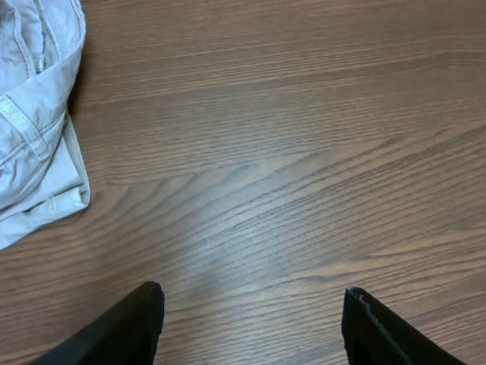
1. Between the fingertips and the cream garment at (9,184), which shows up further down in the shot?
the fingertips
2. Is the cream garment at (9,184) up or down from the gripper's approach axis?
down
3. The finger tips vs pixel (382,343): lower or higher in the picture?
higher
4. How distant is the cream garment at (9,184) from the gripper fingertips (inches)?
9.2 in
